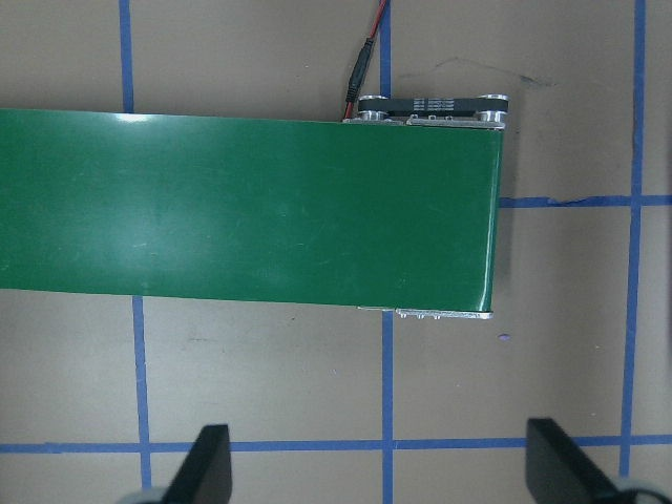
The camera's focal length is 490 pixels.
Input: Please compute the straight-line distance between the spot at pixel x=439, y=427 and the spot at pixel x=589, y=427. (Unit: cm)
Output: approx. 15.2 centimetres
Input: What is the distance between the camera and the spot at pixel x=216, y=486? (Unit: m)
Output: approx. 0.129 metres
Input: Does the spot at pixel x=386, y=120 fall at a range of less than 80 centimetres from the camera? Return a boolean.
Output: true
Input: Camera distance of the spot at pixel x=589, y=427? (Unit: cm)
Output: approx. 48.7 centimetres
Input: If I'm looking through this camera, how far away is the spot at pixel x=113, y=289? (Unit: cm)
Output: approx. 41.1 centimetres
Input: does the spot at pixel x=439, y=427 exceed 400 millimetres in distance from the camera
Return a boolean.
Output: true
